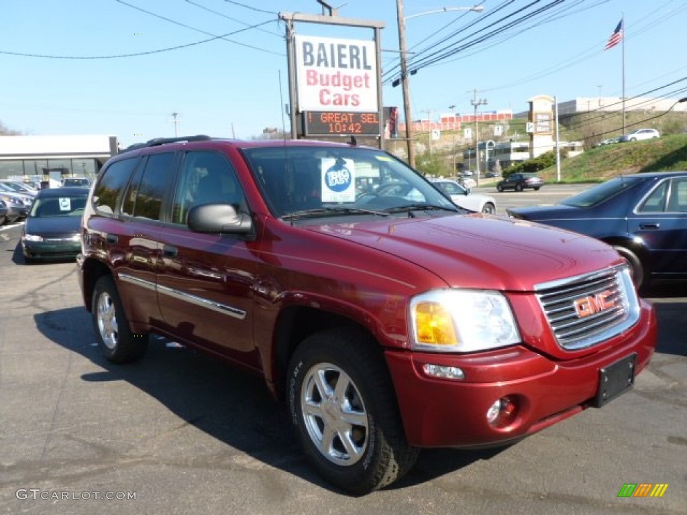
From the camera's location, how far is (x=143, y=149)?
518cm

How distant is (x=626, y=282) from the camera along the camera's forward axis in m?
3.50

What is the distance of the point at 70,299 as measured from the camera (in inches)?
358

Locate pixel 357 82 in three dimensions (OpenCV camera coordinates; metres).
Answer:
(0.42, -5.32, 18.97)

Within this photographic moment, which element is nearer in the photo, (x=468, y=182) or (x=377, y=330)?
(x=377, y=330)

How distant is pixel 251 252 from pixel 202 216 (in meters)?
0.34

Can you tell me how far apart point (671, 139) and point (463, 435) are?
57.2m

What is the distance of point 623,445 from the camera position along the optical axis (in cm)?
365

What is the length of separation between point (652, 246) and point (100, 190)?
5.97m

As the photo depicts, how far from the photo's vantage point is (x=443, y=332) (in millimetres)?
2711

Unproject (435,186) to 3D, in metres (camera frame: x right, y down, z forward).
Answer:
(0.70, -0.54, 4.77)

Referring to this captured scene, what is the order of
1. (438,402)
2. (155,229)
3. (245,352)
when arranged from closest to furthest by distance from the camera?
1. (438,402)
2. (245,352)
3. (155,229)

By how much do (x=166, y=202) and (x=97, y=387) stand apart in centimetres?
164

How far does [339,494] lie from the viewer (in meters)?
3.18

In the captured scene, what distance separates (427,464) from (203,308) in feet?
5.51

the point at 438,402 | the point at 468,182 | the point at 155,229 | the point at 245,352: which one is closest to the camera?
the point at 438,402

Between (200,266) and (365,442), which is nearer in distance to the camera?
(365,442)

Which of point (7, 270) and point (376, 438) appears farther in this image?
point (7, 270)

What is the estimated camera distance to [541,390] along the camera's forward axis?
2.73 meters

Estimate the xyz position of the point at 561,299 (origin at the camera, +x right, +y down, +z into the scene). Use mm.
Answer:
(1013, 195, 2912)

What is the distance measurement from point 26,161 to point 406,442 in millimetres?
70016

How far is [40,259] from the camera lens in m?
13.3

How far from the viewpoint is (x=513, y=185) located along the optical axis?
5038 cm
